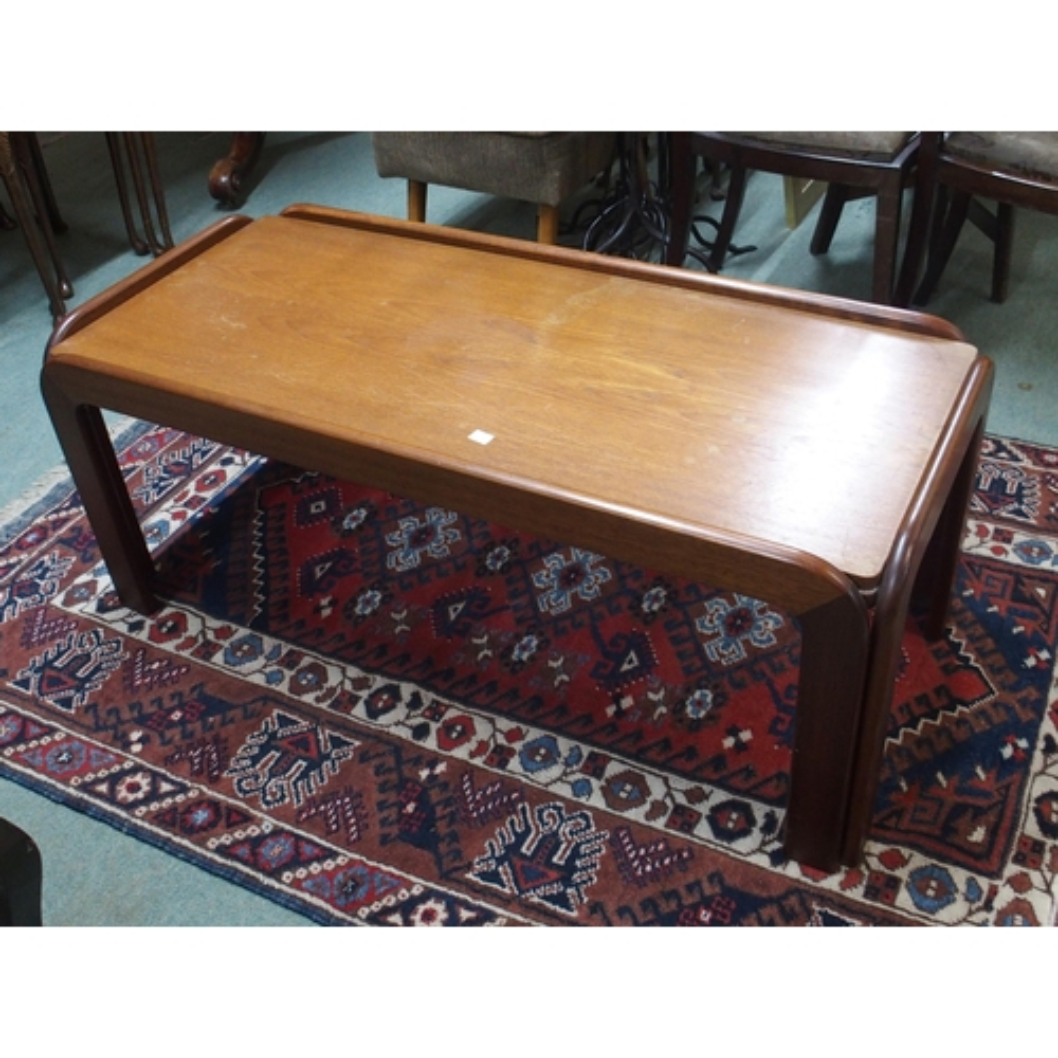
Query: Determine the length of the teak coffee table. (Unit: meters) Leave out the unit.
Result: 1.18
